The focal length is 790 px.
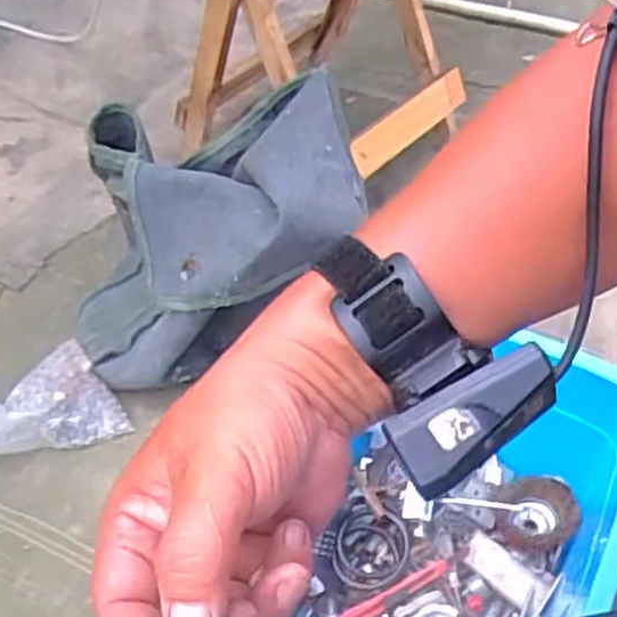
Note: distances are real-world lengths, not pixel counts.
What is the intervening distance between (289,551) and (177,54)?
1.248 meters

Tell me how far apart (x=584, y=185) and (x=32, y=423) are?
26.32 inches

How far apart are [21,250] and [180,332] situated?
39.3 cm

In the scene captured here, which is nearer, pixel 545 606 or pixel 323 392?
pixel 323 392

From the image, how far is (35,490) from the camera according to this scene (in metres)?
0.811

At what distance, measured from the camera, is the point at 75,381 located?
86.3 centimetres

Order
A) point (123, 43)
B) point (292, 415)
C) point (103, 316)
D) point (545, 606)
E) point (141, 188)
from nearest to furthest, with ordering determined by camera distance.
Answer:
point (292, 415) → point (545, 606) → point (141, 188) → point (103, 316) → point (123, 43)

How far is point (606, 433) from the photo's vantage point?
656 mm

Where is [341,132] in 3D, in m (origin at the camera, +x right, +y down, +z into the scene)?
(0.031, -0.152, 0.736)

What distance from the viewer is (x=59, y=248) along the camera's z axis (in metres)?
1.080

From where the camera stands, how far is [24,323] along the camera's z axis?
0.970 meters

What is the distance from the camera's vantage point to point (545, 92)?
0.317 meters

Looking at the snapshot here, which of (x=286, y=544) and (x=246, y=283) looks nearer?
(x=286, y=544)

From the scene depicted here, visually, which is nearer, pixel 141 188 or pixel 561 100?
pixel 561 100

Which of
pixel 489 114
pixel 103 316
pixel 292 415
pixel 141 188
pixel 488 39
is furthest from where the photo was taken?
pixel 488 39

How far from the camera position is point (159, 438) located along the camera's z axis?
0.289 m

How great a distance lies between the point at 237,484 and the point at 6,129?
1.139 metres

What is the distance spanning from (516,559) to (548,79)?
0.507 meters

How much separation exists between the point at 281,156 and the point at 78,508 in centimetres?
39.7

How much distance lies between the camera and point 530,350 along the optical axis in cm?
30.3

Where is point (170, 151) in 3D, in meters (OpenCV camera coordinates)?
(-0.206, -0.230, 1.262)

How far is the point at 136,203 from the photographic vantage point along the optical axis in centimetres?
80.5

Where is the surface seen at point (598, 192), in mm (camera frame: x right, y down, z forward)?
(110, -43, 303)
